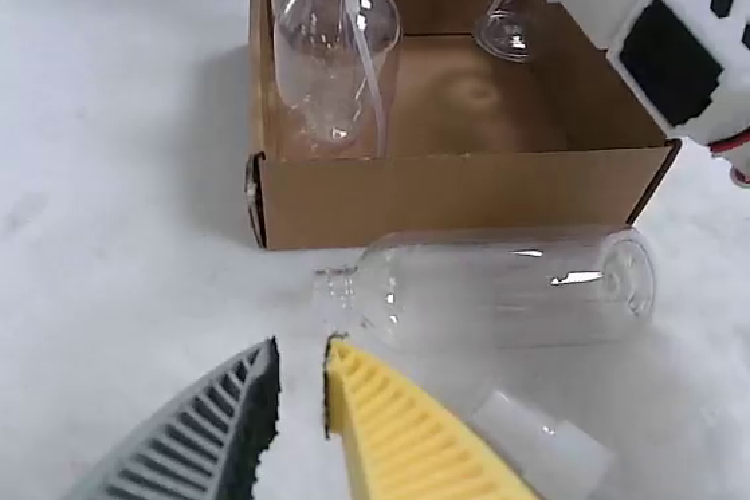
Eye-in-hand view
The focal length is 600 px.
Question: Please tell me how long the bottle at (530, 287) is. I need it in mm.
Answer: around 131 mm

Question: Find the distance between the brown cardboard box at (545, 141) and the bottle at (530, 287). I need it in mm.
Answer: About 96 mm apart.

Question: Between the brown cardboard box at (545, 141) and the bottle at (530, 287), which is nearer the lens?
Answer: It's the bottle.

